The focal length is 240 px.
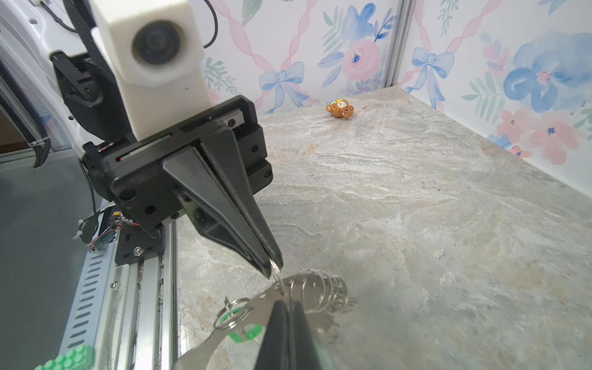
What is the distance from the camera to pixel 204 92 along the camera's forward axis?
5.92 inches

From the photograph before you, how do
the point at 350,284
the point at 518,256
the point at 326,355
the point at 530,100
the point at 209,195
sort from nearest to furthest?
the point at 209,195, the point at 326,355, the point at 350,284, the point at 518,256, the point at 530,100

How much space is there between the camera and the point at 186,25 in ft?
0.316

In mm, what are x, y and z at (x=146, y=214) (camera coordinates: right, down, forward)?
(-96, 18, 153)

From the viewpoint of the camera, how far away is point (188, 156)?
5.36 inches

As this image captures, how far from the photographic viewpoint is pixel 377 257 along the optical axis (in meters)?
0.380

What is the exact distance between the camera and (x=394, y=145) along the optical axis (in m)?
0.586

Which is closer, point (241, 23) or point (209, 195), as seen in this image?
point (209, 195)

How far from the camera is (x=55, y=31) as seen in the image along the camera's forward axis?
0.725 ft

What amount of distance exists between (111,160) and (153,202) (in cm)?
3.2

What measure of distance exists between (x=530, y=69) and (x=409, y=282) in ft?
1.671

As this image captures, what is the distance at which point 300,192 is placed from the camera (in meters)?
0.482

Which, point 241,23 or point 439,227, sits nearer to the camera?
point 439,227

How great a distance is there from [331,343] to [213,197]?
258mm

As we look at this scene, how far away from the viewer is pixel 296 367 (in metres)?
0.065

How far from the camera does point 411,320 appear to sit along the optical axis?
0.318 m

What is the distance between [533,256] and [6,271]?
813 mm

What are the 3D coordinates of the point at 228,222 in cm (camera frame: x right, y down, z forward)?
(-3.6, 1.8, 12.6)

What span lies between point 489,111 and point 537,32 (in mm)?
163

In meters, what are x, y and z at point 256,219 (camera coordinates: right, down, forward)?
(-0.022, 0.017, 0.129)

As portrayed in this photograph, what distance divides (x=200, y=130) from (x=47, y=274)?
423mm

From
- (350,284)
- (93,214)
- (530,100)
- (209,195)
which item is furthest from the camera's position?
(530,100)

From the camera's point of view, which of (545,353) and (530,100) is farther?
(530,100)
